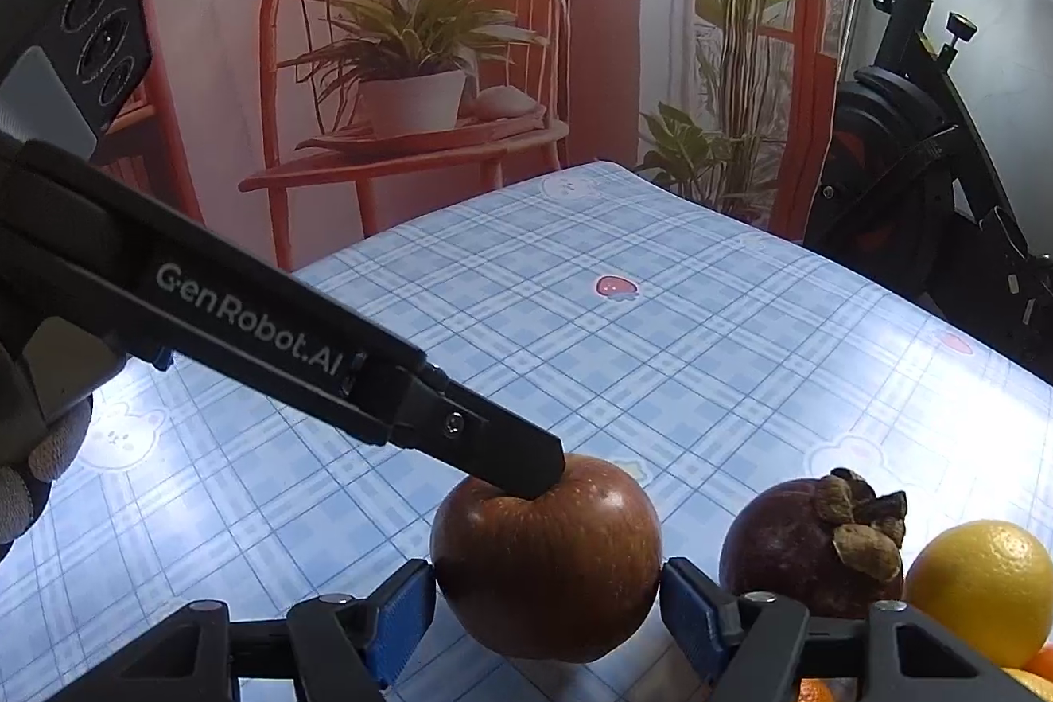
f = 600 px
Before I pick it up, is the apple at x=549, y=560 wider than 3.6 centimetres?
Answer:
Yes.
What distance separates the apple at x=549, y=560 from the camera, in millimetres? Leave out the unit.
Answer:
114
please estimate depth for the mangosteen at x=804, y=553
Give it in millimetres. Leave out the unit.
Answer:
138
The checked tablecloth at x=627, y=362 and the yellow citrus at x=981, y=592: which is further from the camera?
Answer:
checked tablecloth
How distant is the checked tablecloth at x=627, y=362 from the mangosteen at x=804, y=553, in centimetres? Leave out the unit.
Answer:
16.0
